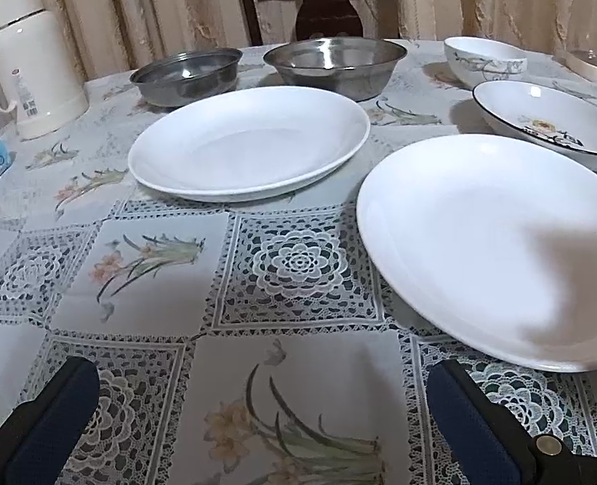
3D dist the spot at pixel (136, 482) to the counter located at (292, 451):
2.7 in.
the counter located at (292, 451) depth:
5.7 in.
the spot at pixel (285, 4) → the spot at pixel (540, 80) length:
24.6 in.
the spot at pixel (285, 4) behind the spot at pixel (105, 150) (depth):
17.3 in.
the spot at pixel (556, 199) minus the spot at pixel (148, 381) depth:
2.6 in.
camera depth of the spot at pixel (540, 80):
18.6 in.
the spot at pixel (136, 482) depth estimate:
5.2 in.
